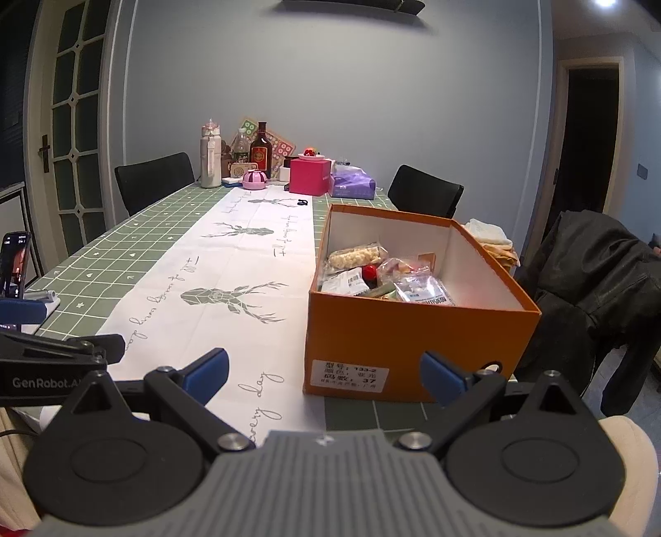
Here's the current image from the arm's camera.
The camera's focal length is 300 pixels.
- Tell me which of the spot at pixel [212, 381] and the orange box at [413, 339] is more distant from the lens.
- the orange box at [413, 339]
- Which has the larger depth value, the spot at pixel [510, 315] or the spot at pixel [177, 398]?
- the spot at pixel [510, 315]
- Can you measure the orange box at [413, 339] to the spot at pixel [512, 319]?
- 9.0 centimetres
